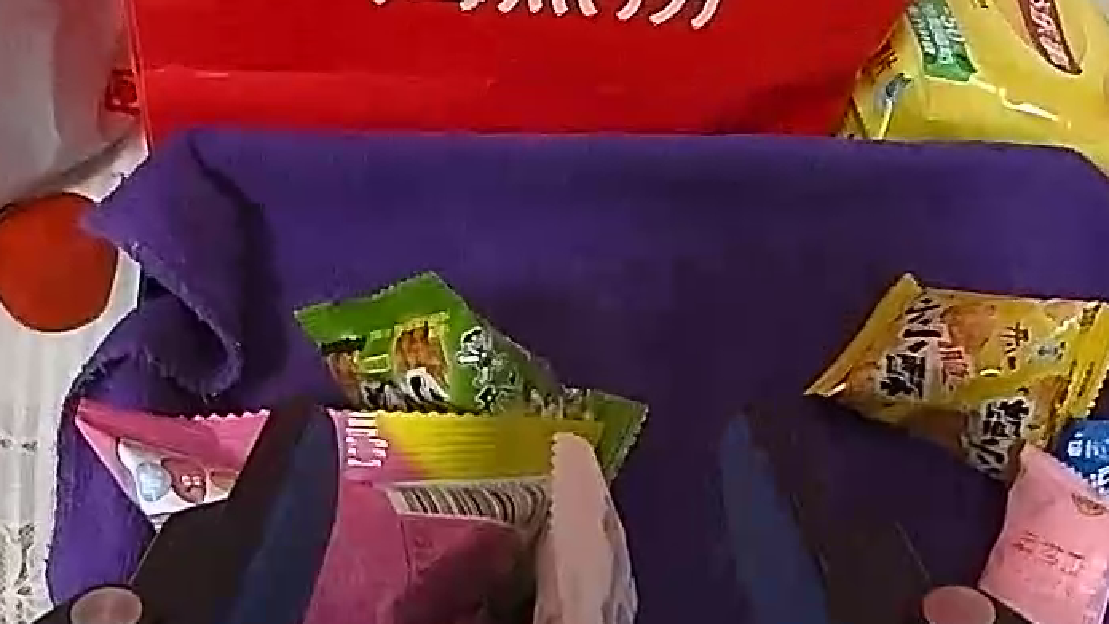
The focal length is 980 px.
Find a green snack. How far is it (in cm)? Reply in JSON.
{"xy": [409, 343], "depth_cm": 20.8}
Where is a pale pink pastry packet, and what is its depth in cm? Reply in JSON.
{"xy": [1066, 545], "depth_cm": 21.4}
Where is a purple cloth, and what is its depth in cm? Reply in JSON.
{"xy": [693, 278], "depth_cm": 29.6}
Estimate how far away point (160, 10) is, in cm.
24.0
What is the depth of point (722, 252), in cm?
30.3
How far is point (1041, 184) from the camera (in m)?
0.33
